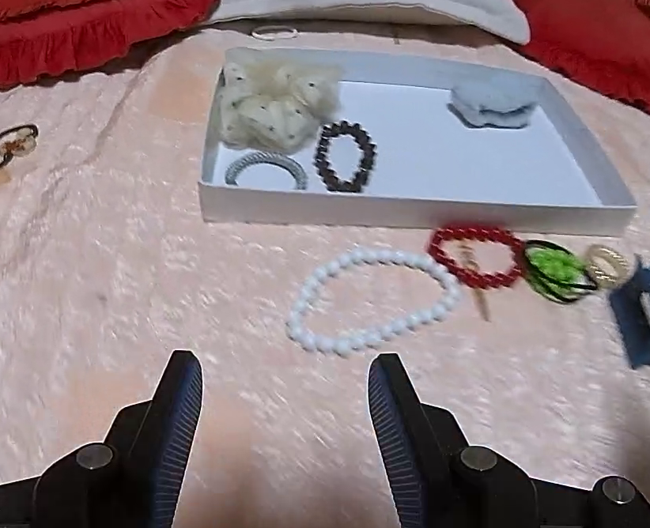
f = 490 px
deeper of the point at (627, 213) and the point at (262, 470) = point at (627, 213)
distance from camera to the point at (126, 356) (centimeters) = 24.7
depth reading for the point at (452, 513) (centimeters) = 7.1
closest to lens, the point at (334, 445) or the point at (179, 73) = point at (334, 445)
